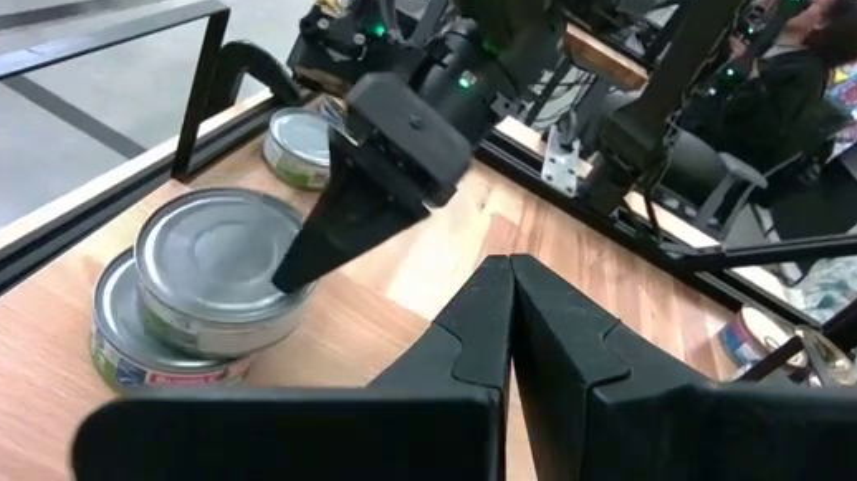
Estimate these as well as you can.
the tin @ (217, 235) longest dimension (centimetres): 8.7
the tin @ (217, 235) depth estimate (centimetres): 26.1
